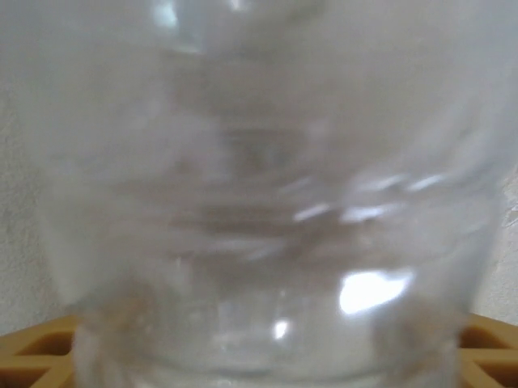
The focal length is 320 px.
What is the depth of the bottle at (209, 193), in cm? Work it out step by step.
Real span: about 13.4 cm
Endpoints: (44, 193), (502, 193)
Span in pixels = 502 - 44 = 458 px
Depth = focal length * real span / span in pixels = 320 * 13.4 / 458 = 9.4 cm
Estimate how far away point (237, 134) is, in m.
0.082
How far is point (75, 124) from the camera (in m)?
0.075
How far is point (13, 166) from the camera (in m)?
0.076
